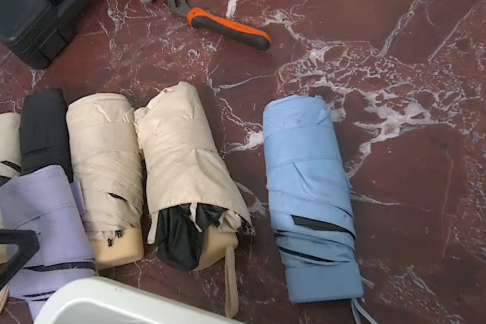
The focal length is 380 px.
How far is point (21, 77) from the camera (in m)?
0.52
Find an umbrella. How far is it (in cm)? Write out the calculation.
Pixel: (105, 152)
Endpoints: (95, 94), (123, 263)
Apparent size = √((123 − 95)² + (263 − 94)²) = 171 px
Actual size ≈ 16.4 cm
Depth = focal length × actual size ÷ apparent size = 380 × 16.4 ÷ 171 = 36.4 cm
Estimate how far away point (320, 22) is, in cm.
40.7
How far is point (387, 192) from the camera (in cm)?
31.8
